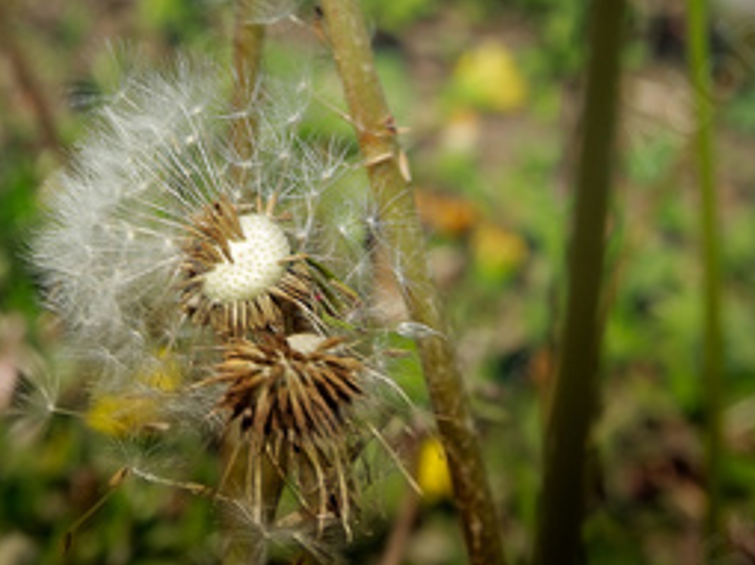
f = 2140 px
Q1. What is the true 3D distance from the brown withered flower head at (297,418) to the dandelion seed at (185,223)?
(A) 7.4 centimeters
(B) 3.5 centimeters
A1. B

Q2. What's the camera depth reading for the dandelion seed at (185,223)?
(A) 17.8 centimeters
(B) 29.7 centimeters
A2. B

Q3. How much distance separates the camera from the brown withered flower head at (297,418)?
(A) 44.1 centimeters
(B) 27.6 centimeters
A3. B

Q4. Hey, which is nearer the camera, the point at (244,241) or the thin stem at (706,223)?
(A) the thin stem at (706,223)
(B) the point at (244,241)
A4. B

